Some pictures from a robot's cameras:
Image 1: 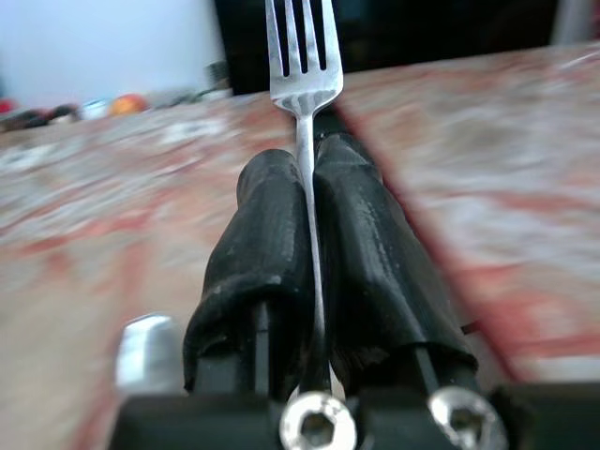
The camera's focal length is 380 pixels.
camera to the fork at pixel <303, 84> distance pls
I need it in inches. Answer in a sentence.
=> The depth is 4.4 inches.
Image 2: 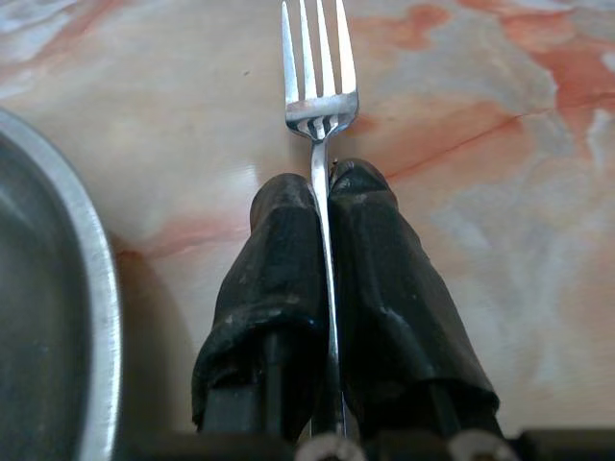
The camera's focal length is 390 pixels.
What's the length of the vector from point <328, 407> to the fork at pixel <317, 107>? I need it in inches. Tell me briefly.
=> Around 3.3 inches, point to point.
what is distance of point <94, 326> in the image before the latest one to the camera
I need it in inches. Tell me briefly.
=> Maybe 9.5 inches.
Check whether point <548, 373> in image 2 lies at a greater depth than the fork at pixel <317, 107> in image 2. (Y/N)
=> N
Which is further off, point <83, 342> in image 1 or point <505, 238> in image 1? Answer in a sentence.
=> Point <505, 238> in image 1 lies farther out.
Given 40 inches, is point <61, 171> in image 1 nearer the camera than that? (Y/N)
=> Y
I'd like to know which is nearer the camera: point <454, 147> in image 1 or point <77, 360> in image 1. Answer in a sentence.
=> The nearer one is point <77, 360> in image 1.
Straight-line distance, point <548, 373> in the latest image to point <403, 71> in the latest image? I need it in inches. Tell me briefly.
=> Best guess: 4.5 inches.
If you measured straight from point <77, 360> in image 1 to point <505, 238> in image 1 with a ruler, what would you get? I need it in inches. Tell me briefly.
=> ~11.4 inches
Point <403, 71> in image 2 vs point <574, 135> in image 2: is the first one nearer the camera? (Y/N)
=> N
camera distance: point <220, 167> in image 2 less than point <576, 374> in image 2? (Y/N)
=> N
